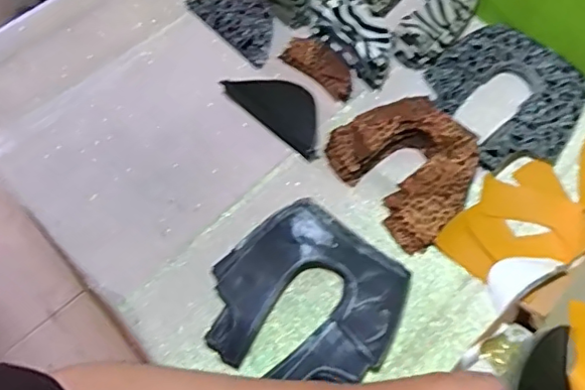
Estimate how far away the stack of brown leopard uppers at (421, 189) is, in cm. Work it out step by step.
Endpoints: (331, 131), (432, 244)
Actual size ≈ 18.0 cm
Apparent size = sqrt((432 - 331)^2 + (244 - 131)^2) = 152 px
Focal length ≈ 580 px
Distance from the camera = focal length * actual size / apparent size = 580 * 18.0 / 152 = 68.7 cm
